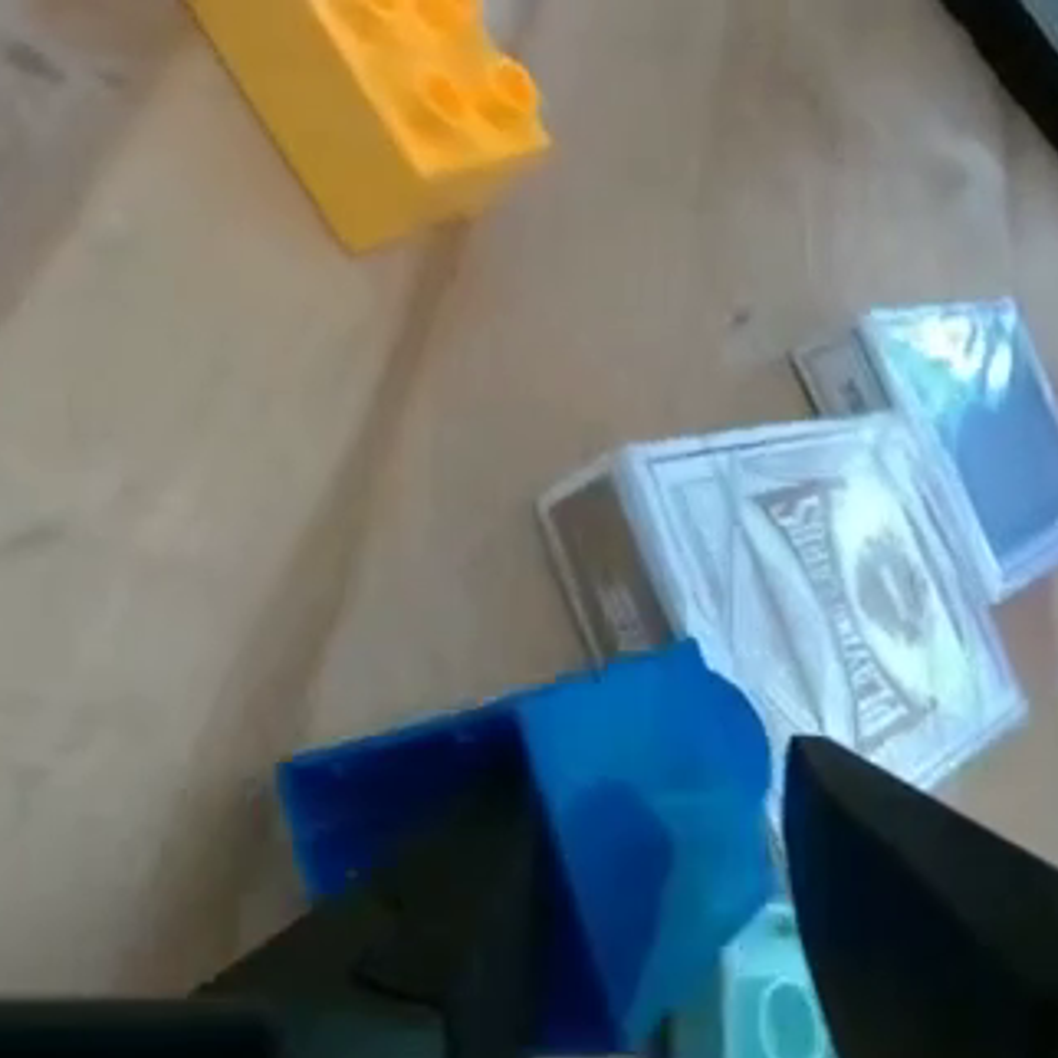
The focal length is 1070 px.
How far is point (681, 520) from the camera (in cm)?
14.9
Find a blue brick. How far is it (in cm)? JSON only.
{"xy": [609, 842], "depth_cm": 9.3}
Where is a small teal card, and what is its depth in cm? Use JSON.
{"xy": [770, 1036], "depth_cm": 13.8}
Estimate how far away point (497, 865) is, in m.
0.075
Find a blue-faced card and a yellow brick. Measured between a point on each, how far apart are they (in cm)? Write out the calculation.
Blue-faced card: at (990, 422), depth ≈ 23.9 cm
Yellow brick: at (386, 100), depth ≈ 13.6 cm
Difference in the image plane ≈ 12.1 cm
Depth difference = 23.9 - 13.6 = 10.3 cm
Straight-line distance = sqrt(difference in the image plane^2 + depth difference^2) = sqrt(12.1^2 + 10.3^2) = 15.9 cm
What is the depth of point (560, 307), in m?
0.179
